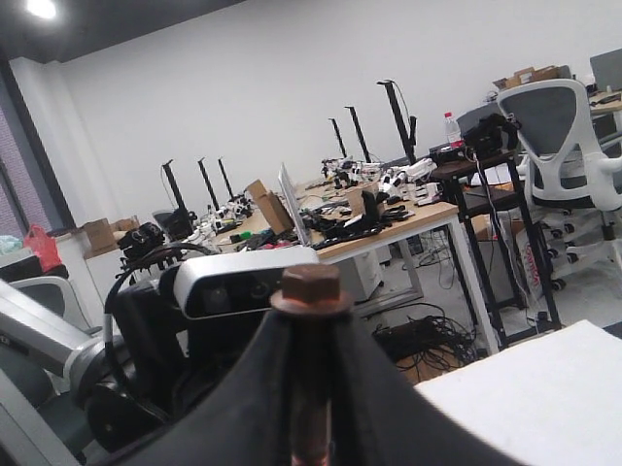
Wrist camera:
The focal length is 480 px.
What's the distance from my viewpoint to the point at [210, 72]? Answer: 4.55 meters
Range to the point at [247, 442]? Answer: 0.06 meters
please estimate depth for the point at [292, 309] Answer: 0.11 meters
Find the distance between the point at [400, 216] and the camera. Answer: 1.89 meters
